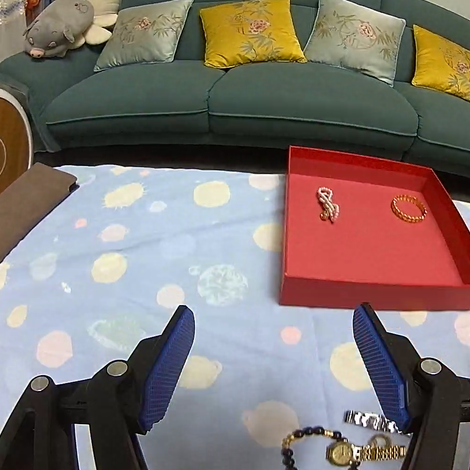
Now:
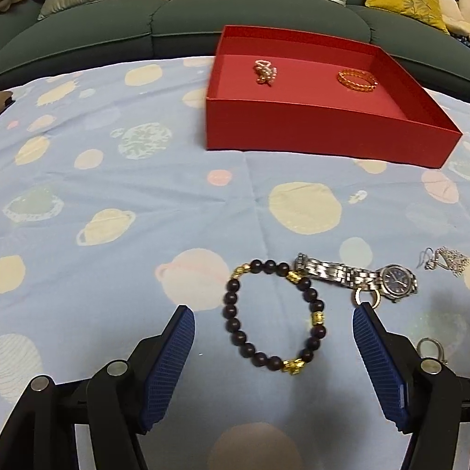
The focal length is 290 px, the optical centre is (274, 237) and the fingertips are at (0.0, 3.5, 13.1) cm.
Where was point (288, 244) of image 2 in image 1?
[342, 398]
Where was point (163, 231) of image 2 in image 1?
[245, 383]
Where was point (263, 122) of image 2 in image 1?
[330, 293]
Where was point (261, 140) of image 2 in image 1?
[326, 300]
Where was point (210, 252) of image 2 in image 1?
[283, 405]
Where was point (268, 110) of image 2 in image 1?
[334, 285]
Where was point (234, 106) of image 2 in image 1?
[309, 283]
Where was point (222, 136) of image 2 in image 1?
[294, 298]
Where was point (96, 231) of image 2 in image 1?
[188, 375]
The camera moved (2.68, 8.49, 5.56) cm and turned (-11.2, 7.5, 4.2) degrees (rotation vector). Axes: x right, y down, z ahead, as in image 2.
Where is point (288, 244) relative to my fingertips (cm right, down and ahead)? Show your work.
Match in image 1: (342, 398)
Lens distortion: too large to triangulate
Depth by eye: about 18.8 cm
Right of the camera = (x - centre x) * depth / focal length = (288 - 274) * 18.8 / 290 = 0.9 cm
Down from the camera = (y - centre y) * depth / focal length = (244 - 237) * 18.8 / 290 = 0.5 cm
From the fingertips = (right, down, depth) - fingertips = (0.9, 0.5, 18.8) - (0.0, 3.5, 13.1) = (0.9, -3.0, 5.7) cm
Between the fingers? no
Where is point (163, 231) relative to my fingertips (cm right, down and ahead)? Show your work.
Match in image 1: (245, 383)
Lens distortion: too large to triangulate
Depth by eye: about 18.2 cm
Right of the camera: about -7.4 cm
Down from the camera: about -0.4 cm
From the fingertips = (right, down, depth) - fingertips = (-7.4, -0.4, 18.2) - (0.0, 3.5, 13.1) = (-7.4, -3.9, 5.1) cm
Between the fingers? no
